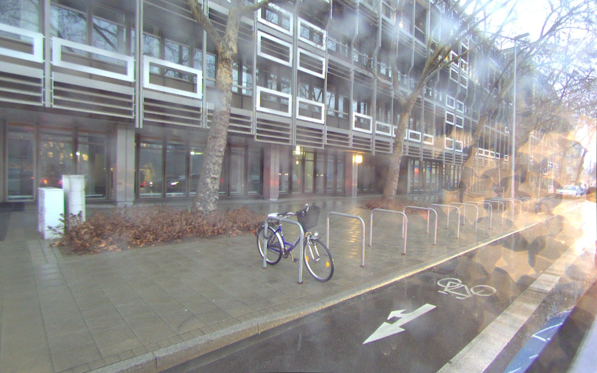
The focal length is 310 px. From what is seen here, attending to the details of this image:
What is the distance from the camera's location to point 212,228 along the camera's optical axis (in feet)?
25.0

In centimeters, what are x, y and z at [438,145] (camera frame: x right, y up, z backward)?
(1428, 354, -3069)

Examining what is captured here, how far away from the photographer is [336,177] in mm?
25084

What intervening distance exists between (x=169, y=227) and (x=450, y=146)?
29.9 m

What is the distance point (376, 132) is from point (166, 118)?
15493 mm

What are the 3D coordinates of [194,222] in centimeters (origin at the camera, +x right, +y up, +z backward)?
(-231, -88, -712)

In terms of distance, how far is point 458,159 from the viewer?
106 ft

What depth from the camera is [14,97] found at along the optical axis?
945 centimetres

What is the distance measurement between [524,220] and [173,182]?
81.2 feet

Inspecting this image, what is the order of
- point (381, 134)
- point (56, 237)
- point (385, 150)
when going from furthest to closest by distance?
point (381, 134) → point (385, 150) → point (56, 237)

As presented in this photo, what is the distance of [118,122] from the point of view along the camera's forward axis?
1183 cm

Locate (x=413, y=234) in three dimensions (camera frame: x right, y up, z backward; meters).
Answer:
(3.29, -1.38, -8.57)

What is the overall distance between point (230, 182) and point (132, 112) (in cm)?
924

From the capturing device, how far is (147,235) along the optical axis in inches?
257

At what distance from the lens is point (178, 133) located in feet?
48.7

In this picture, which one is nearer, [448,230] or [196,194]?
[196,194]

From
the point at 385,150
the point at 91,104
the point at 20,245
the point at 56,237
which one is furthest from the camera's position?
the point at 385,150

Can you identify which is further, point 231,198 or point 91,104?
point 231,198

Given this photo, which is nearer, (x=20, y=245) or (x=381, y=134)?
(x=20, y=245)

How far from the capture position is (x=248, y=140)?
57.3 ft

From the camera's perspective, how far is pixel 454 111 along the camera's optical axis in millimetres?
31229

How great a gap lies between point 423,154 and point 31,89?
83.0 ft

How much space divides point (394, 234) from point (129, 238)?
6.44 metres
